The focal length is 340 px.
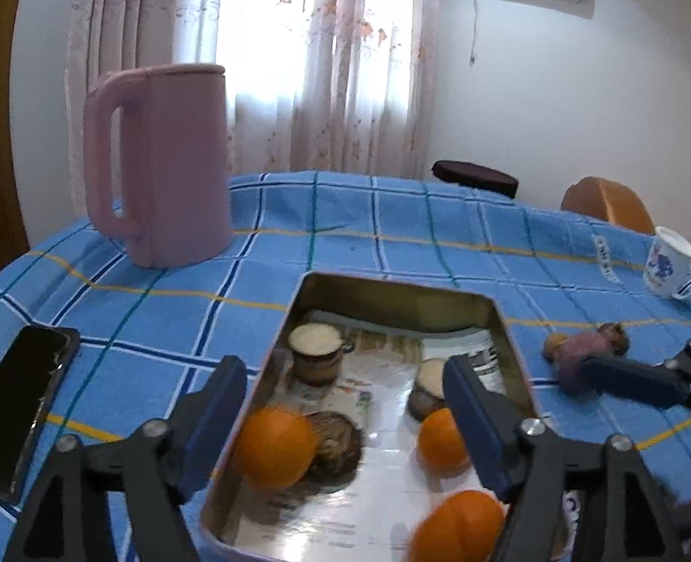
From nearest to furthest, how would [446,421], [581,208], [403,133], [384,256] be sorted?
[446,421], [384,256], [581,208], [403,133]

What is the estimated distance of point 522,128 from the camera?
2092 millimetres

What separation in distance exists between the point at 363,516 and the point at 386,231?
0.34m

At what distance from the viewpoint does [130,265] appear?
315 mm

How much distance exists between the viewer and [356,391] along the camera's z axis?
0.690 ft

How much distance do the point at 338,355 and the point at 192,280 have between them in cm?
18.2

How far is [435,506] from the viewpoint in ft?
0.46

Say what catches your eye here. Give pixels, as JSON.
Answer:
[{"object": "tin", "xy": [510, 333]}]

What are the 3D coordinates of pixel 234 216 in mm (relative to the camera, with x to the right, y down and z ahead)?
(-152, -88, 434)

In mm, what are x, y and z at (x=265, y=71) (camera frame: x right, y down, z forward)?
(-301, -784, 1045)

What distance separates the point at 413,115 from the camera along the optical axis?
2092mm

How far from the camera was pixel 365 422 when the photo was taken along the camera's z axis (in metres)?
0.19

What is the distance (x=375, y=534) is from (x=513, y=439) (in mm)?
104

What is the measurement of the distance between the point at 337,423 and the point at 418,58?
2450mm

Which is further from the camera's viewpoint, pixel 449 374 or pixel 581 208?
pixel 581 208

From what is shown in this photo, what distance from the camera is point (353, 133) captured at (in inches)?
64.77

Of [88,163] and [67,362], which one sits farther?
[88,163]

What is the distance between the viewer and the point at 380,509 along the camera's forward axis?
0.457 feet
